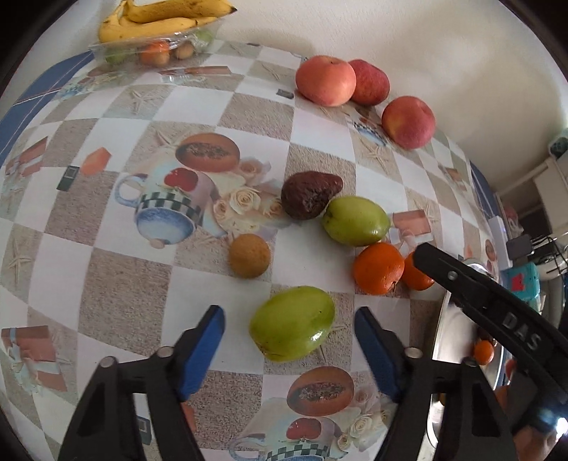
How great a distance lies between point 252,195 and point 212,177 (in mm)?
34

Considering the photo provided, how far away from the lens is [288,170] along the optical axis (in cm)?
17.2

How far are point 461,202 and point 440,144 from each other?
146 millimetres

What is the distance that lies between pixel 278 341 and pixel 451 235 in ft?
0.843

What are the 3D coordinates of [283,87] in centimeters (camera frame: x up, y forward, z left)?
(20.1, 21.6, 0.5)

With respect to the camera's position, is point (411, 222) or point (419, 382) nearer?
point (419, 382)

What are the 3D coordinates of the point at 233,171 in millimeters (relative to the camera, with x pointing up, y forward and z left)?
(60, 158, 42)

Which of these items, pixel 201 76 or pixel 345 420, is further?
pixel 201 76

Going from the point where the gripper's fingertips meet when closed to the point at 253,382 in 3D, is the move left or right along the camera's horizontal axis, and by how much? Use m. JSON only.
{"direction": "left", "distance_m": 0.022}

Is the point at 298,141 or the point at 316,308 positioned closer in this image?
the point at 316,308

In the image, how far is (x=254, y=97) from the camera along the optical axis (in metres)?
0.189

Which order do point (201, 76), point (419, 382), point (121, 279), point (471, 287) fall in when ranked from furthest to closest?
point (201, 76) → point (121, 279) → point (471, 287) → point (419, 382)

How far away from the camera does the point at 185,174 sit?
145 mm

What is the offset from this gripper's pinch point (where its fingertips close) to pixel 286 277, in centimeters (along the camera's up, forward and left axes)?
(1.6, 1.9, 0.1)

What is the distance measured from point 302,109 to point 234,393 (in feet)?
0.877

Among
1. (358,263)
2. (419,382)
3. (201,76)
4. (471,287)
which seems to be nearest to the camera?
(419,382)

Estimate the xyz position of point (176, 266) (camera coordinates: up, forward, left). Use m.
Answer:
(-0.011, 0.127, 0.071)

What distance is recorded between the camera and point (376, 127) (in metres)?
0.250

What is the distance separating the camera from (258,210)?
0.156 meters

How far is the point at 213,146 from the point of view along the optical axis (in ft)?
0.516

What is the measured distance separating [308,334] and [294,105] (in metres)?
0.225

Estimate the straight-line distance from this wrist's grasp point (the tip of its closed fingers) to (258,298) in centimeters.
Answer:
2.1

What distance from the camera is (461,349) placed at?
0.628 ft

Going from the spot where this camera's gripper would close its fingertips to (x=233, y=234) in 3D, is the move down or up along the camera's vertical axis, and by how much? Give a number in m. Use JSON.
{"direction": "up", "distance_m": 0.045}

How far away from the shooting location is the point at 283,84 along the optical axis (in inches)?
8.64

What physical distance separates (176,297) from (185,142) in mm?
123

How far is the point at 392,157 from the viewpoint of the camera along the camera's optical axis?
0.228m
